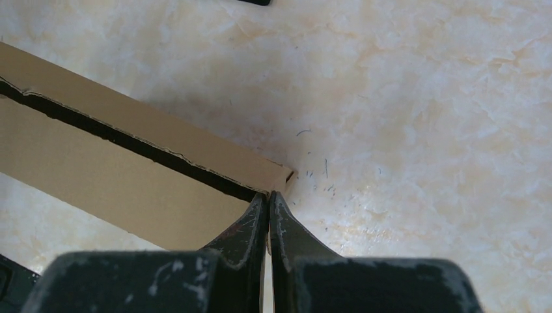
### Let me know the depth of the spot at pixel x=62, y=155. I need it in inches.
Somewhere near 7.8 in.

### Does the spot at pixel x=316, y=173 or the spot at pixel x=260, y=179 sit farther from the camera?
the spot at pixel x=316, y=173

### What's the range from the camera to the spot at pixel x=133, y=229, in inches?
I'd estimate 7.9 in.

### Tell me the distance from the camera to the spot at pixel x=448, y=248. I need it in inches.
Estimated at 13.6 in.

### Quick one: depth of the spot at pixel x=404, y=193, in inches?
About 13.8 in.

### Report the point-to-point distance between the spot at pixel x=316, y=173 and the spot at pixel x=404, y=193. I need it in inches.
The distance is about 4.4 in.

